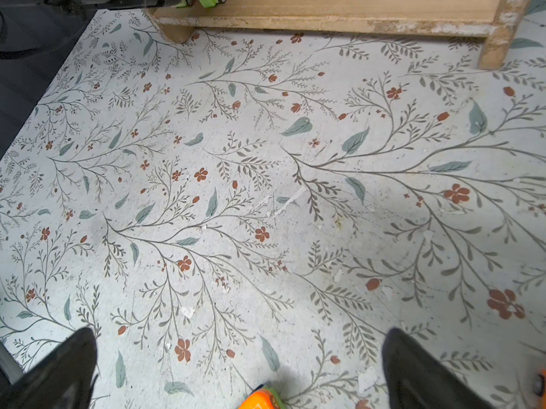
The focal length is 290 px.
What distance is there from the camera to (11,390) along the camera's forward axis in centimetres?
6.0

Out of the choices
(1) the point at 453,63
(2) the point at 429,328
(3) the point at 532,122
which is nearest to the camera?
(2) the point at 429,328

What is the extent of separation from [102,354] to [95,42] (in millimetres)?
537

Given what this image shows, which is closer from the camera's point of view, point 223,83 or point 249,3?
point 249,3

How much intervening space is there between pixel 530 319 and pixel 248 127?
27.2 centimetres

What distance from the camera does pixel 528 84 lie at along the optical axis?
25.6 cm

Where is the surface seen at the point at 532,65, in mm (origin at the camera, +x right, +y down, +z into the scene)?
(214, -110, 259)

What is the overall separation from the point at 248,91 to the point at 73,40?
55.8cm

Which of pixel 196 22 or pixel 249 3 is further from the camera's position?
pixel 196 22

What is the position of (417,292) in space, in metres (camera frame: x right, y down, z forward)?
(0.105, 0.060, 0.232)

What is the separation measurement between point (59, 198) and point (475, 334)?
1.619 ft

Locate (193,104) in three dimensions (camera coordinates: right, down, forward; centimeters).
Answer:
(-10.9, -12.7, 37.2)

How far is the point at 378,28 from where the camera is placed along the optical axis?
24.8 centimetres

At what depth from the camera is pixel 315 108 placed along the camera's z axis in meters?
0.31

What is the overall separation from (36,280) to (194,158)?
0.26 m

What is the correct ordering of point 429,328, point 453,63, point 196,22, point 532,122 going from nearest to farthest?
point 429,328 < point 532,122 < point 453,63 < point 196,22

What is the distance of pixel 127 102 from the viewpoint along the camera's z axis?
0.42 meters

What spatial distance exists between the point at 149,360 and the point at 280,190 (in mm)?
198

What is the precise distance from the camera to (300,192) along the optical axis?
0.28 metres

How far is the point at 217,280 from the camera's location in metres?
0.28

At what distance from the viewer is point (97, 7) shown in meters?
0.22

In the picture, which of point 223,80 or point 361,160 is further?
point 223,80

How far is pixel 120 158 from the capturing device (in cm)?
38.3
